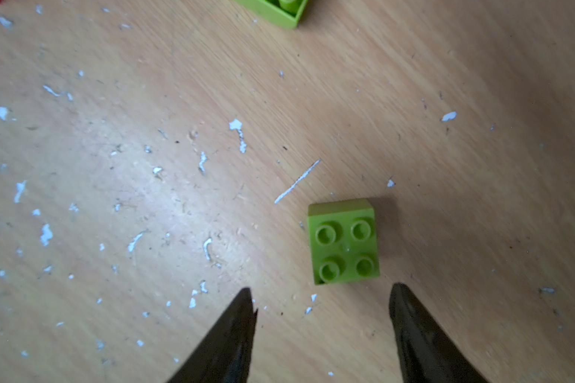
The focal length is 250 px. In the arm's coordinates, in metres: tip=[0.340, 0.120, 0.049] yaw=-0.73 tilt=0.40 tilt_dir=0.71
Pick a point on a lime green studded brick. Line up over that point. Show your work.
Lime green studded brick: at (341, 222)
Where the gripper would land: (316, 272)
Offset right in the image ≈ 0.010 m
Offset up in the image ≈ 0.021 m
Image right, in the arm's axes = (cos(yaw), sin(yaw)) = (cos(-0.73), sin(-0.73)) = (0.745, -0.667)
Image up, in the arm's axes = (-sin(yaw), cos(yaw)) = (0.667, 0.745)
Move = offset right × image right + offset up × image up = 0.010 × (0.745, -0.667) + 0.021 × (0.667, 0.745) = (0.021, 0.009) m
Goal = tip + move = (0.340, 0.120) + (0.021, 0.009) = (0.361, 0.129) m
Distance to move = √(0.021² + 0.009²) = 0.023 m
Lined up before the move (within 0.02 m)? 0.023 ≥ 0.02, so no
